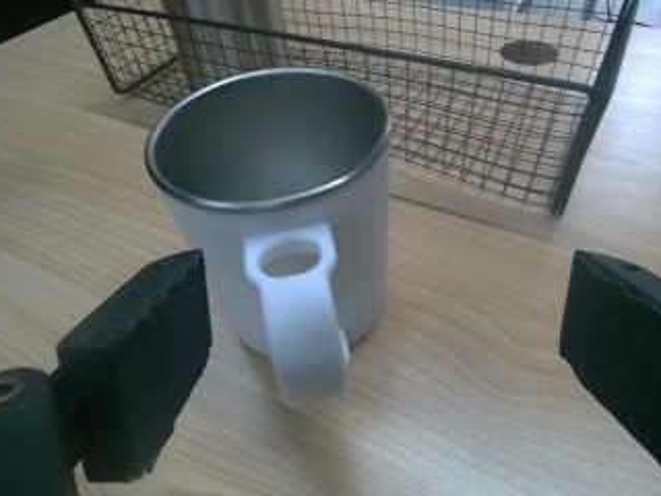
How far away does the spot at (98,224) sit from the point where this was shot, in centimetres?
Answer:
Approximately 29.0 centimetres.
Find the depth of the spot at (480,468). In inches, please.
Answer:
It's 6.7 inches away.
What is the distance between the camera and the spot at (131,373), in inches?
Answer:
Around 2.5 inches.
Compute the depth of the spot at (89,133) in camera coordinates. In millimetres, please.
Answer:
369 millimetres or so.
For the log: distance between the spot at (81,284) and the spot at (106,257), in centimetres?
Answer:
It comes to 2.1 centimetres.
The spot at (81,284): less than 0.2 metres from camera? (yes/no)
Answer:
No.
